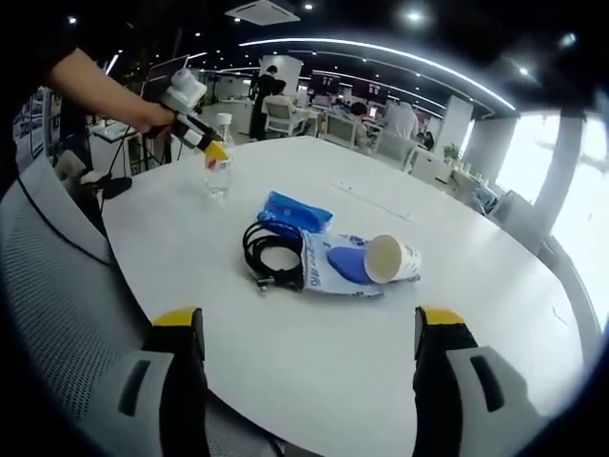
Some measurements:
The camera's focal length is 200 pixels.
In camera coordinates, the blue-and-white pouch located at (335, 268) has a depth of 29.6 centimeters.
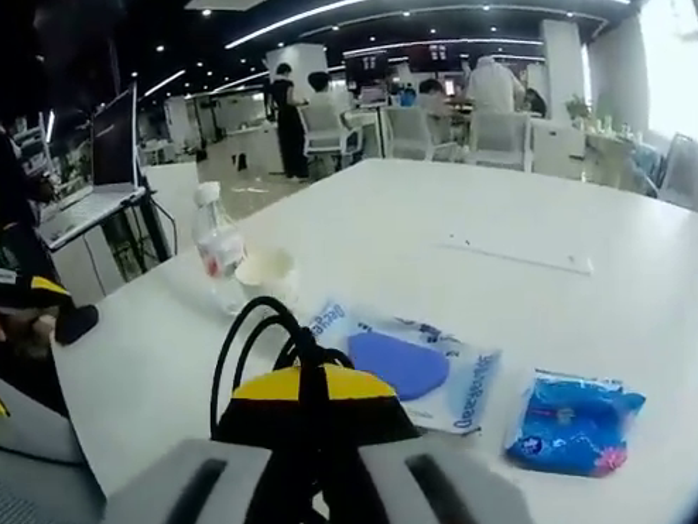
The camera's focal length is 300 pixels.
In camera coordinates, the wipes pack located at (409, 362) has a depth of 28.3 centimeters.
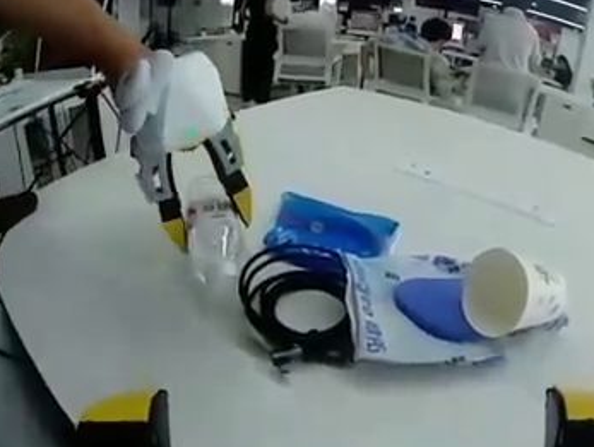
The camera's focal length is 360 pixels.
In camera coordinates, the tipped paper cup located at (512, 293) has a depth of 23.3 centimeters.
